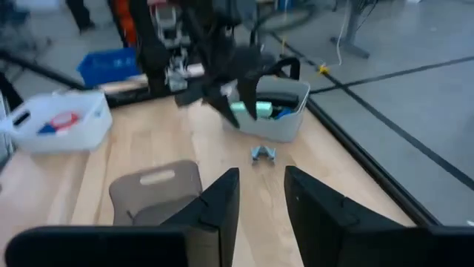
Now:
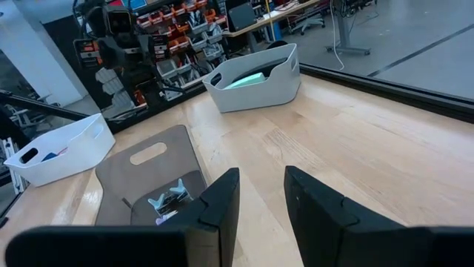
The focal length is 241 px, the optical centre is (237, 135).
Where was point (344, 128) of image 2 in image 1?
hidden
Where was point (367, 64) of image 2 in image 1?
[363, 68]
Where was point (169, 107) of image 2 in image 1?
[171, 94]
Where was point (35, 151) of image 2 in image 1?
[27, 115]
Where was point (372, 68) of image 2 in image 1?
[367, 74]
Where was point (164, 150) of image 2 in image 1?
[172, 176]
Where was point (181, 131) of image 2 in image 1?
[192, 168]
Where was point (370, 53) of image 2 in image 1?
[369, 57]
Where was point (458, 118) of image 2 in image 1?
[413, 220]
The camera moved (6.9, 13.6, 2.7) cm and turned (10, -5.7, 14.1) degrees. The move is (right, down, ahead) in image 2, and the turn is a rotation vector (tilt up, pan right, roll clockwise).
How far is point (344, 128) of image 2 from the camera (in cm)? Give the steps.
Same point in image 1: hidden, so can't triangulate
Estimated depth ≈ 34.9 cm
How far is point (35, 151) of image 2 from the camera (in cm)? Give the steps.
Same point in image 1: (27, 115)
Lens distortion: small
Corrected for the turn = (27, 115) rotated by (-10, 5.7, -14.1) degrees = (69, 203)
Parallax in y = 203 - 151 = 52 px
Pixels from centre = 203 - 135 = 68 px
Depth = (focal length · move down - pixels from centre · move ahead) / parallax = (241 · 13.6 - 68 · 2.7) / 52 = (3277.6 - 183.6) / 52 = 3094 / 52 = 59.5 cm
